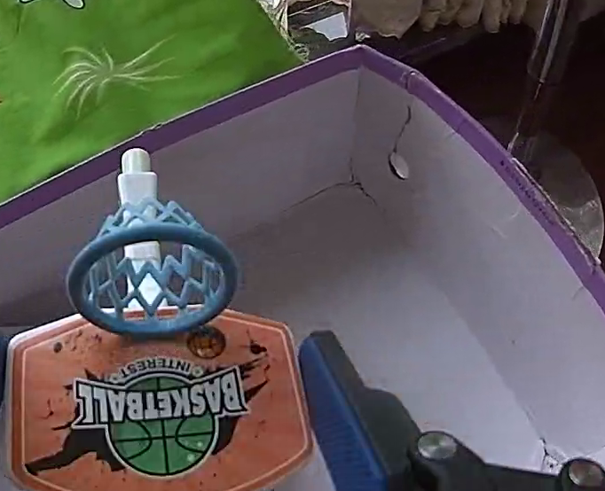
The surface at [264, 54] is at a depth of 293mm.
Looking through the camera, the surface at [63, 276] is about 291mm away.
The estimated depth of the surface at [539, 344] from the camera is 263mm.
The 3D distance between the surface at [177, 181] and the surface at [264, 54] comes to 87mm.
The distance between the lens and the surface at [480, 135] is 249mm.
